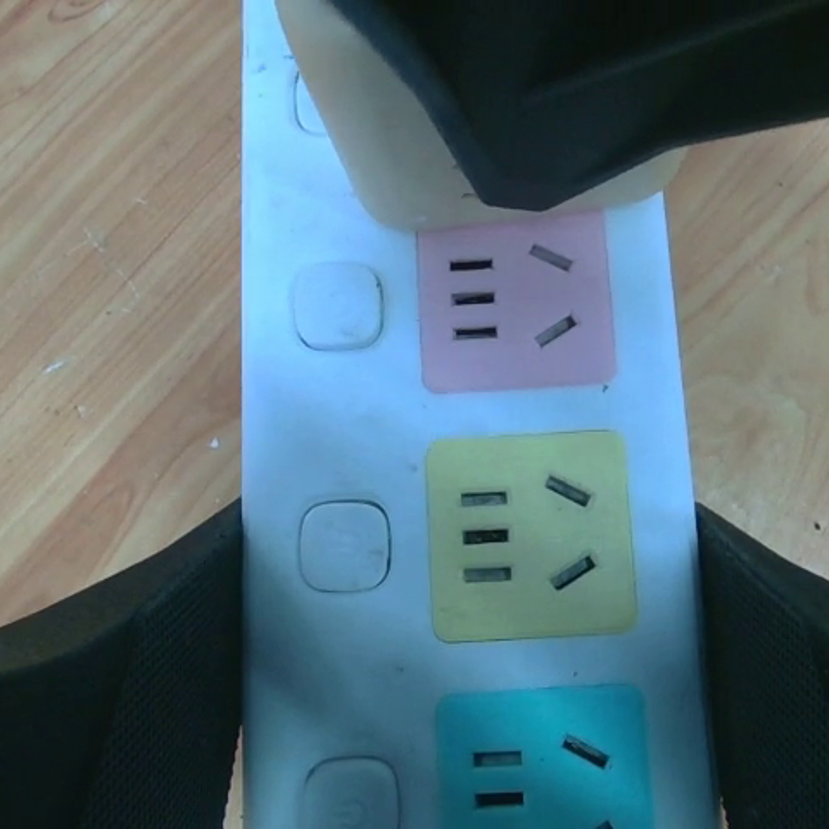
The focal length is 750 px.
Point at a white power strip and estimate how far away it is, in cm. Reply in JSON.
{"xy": [477, 707], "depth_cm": 12.1}
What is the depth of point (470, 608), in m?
0.123
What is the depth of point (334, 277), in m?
0.133
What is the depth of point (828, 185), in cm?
16.7
